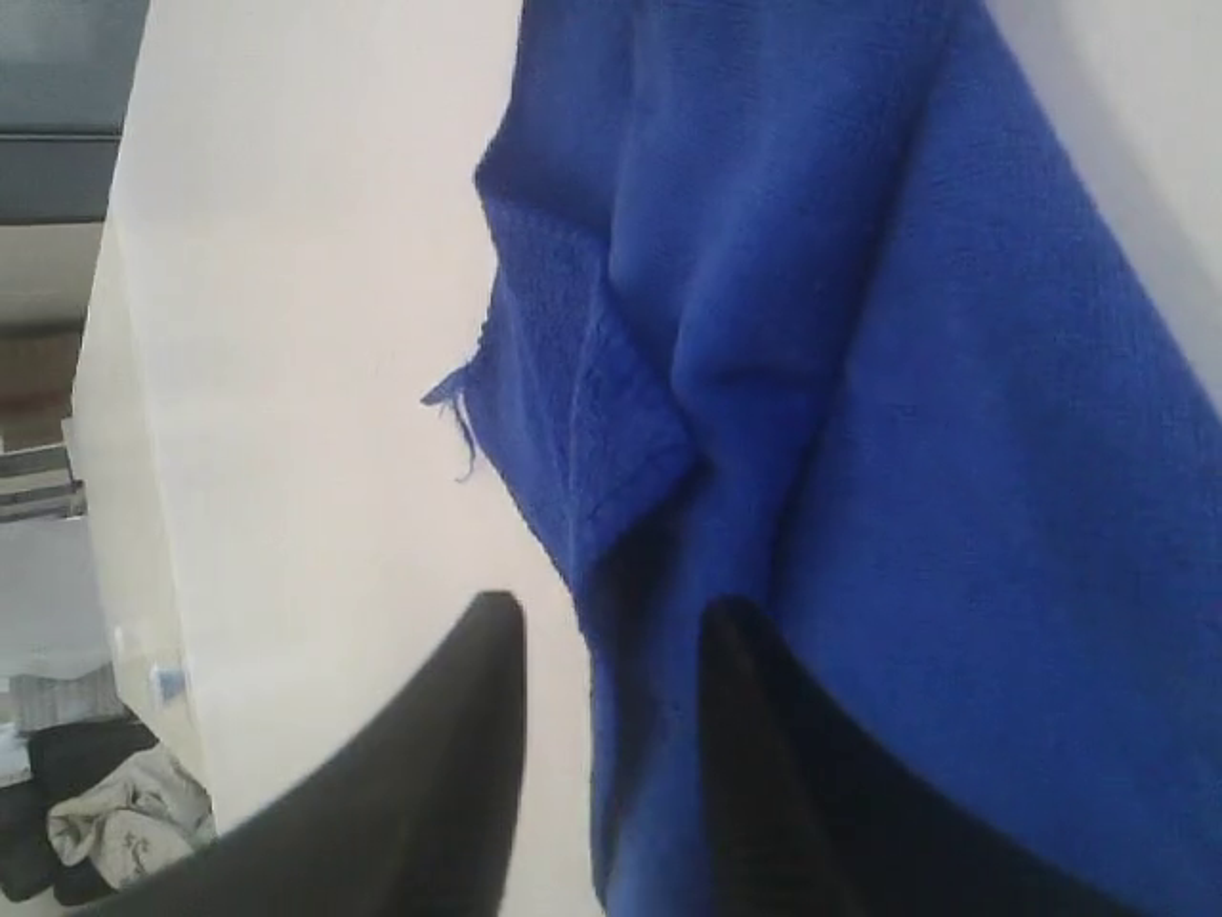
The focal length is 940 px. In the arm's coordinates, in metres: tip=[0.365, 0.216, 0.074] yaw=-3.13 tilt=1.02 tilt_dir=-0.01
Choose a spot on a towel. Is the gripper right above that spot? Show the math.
Towel: at (858, 383)
Going straight down, the gripper lands at: (892, 569)
Error right in the image ≈ -0.011 m
Error up in the image ≈ 0.027 m
Image right, in the arm's axes = (cos(yaw), sin(yaw)) = (cos(-3.13), sin(-3.13)) = (-1.000, -0.012)
Image up, in the arm's axes = (-sin(yaw), cos(yaw)) = (0.012, -1.000)
Move = error right × image right + error up × image up = -0.011 × (-1.000, -0.012) + 0.027 × (0.012, -1.000) = (0.011, -0.027) m
Target = tip + move = (0.365, 0.216) + (0.011, -0.027) = (0.376, 0.189) m
Length of the move = √(0.011² + (-0.027)²) = 0.029 m
Lined up (within 0.02 m)? 0.029 ≥ 0.02, so no
